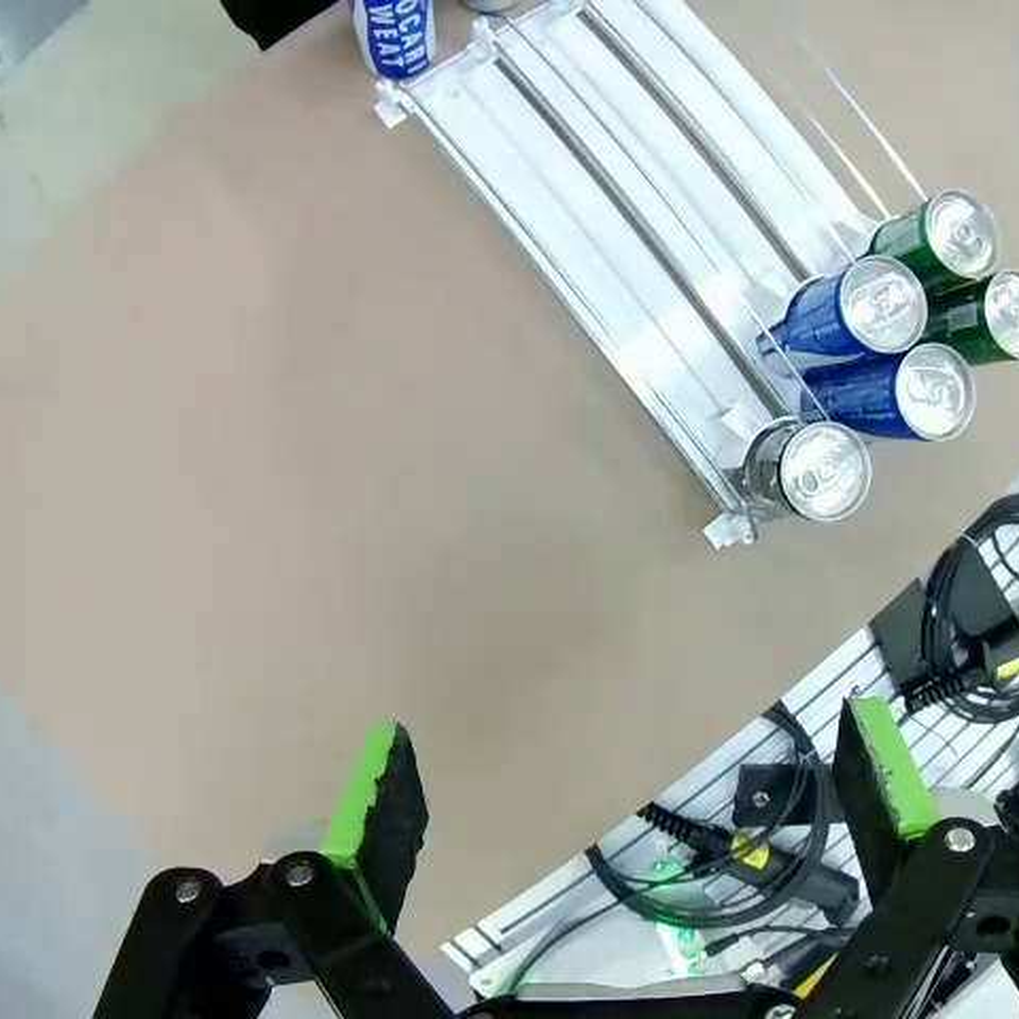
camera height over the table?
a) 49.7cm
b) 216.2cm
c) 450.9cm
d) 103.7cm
a)

